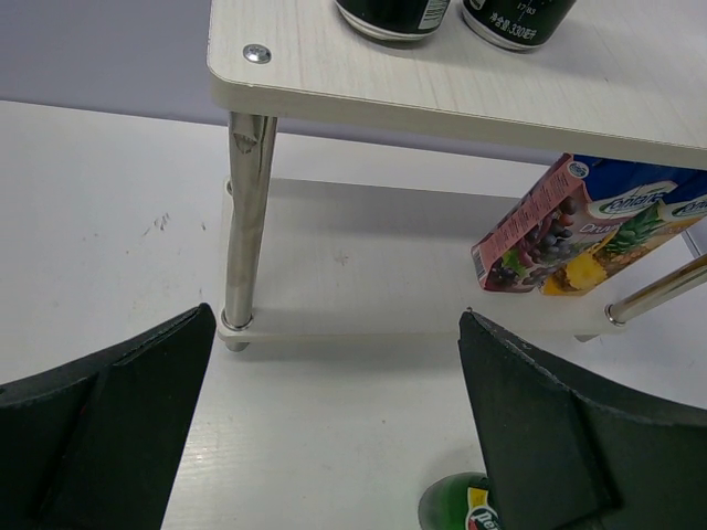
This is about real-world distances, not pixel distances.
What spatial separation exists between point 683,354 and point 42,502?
775 millimetres

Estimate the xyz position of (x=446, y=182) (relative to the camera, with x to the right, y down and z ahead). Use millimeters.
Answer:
(148, -133, 674)

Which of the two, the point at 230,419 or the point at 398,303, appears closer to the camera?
the point at 230,419

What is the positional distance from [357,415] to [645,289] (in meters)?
0.360

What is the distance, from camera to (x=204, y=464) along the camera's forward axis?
408 millimetres

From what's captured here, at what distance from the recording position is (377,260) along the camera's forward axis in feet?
1.615

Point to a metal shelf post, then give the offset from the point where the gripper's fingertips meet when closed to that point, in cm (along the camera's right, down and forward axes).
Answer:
[249, 210], offset (-5.6, -5.2, 11.1)

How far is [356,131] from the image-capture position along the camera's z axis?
0.657m

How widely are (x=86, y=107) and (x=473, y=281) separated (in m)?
0.554

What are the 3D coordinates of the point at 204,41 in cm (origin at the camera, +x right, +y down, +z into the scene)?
(-17.5, -26.9, 50.9)

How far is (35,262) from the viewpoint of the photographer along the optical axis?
1.509ft

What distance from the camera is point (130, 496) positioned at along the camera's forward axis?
3.76 inches

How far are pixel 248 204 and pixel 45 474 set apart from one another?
0.653 ft

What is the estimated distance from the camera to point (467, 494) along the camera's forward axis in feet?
1.155

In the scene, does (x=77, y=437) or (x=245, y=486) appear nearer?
(x=77, y=437)

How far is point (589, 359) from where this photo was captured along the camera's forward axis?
0.577 metres

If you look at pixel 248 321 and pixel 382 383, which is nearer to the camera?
pixel 248 321

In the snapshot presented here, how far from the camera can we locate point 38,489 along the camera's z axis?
0.068m
